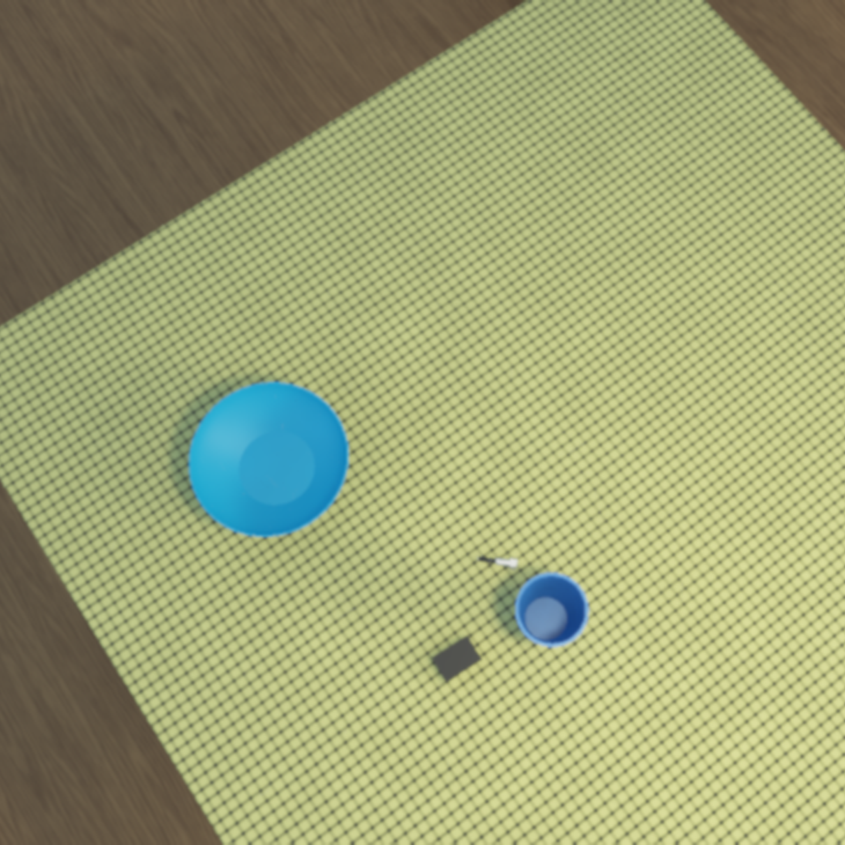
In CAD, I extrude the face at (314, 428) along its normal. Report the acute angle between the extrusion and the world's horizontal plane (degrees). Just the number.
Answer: 50
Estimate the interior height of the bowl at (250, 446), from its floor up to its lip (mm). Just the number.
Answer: 46
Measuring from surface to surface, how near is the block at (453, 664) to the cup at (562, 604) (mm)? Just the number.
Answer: 56
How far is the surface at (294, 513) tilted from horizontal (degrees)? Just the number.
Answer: 42
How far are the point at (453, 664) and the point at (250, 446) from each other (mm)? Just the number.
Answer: 345
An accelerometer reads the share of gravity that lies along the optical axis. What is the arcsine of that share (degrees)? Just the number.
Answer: 73
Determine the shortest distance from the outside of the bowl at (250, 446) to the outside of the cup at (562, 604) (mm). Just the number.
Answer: 232
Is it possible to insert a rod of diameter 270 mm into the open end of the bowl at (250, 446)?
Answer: nope
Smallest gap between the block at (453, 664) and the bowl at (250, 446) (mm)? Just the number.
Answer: 197
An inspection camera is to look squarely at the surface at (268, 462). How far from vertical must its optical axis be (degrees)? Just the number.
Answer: 0
